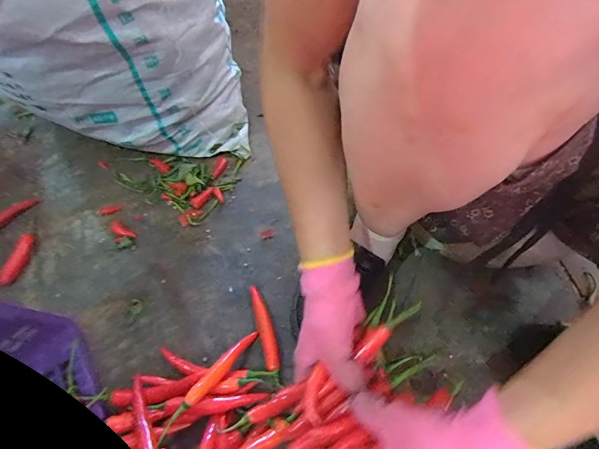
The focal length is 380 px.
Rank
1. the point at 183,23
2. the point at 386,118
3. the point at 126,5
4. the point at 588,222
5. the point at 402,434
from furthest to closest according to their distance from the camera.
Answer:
the point at 183,23 → the point at 126,5 → the point at 588,222 → the point at 402,434 → the point at 386,118

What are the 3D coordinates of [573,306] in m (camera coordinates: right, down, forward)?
(0.396, 0.118, 0.527)

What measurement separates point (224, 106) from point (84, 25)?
0.24m

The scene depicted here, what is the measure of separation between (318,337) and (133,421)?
24.6cm

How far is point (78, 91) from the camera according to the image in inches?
21.40

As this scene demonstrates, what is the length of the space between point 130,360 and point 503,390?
16.79 inches

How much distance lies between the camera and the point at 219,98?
2.150ft

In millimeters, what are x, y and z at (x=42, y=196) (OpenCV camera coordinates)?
(-420, -46, 637)

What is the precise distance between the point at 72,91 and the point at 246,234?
1.024 feet

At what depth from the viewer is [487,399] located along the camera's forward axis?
11.46 inches

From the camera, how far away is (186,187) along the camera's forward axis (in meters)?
0.63

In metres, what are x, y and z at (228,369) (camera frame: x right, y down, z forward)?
(-0.086, 0.175, 0.460)

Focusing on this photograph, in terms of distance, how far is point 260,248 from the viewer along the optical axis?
577mm

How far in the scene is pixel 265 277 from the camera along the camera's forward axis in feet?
1.81

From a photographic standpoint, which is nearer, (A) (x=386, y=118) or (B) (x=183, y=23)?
(A) (x=386, y=118)

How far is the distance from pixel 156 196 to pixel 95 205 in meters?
0.10

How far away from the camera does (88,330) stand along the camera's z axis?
510 mm

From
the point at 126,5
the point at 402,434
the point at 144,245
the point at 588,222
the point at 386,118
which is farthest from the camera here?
the point at 144,245

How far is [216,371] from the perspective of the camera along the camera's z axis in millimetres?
446

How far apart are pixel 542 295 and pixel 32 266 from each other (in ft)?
2.50

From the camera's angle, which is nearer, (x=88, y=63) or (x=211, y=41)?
(x=88, y=63)

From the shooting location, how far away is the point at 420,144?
215mm

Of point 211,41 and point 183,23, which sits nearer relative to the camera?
point 183,23
